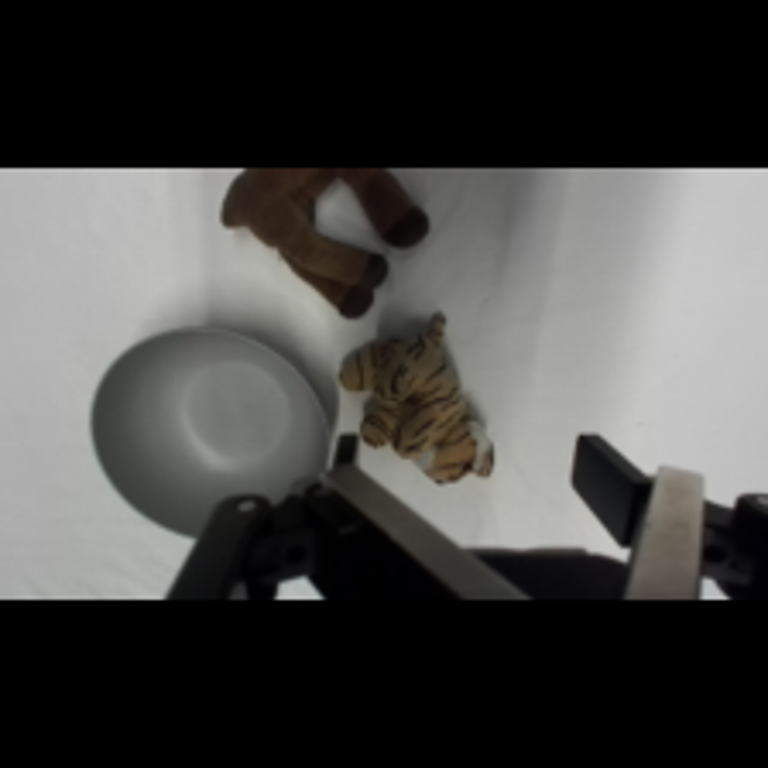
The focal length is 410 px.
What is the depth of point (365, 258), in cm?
29.8
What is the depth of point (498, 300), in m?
0.339
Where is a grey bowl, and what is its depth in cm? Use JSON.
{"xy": [207, 420], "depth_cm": 36.8}
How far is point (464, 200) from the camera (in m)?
0.316
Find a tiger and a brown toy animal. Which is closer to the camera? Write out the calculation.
Tiger: at (416, 399), depth ~ 31.8 cm
Brown toy animal: at (296, 231), depth ~ 28.4 cm
Compare the depths: 28.4 < 31.8
Closer to the camera: brown toy animal
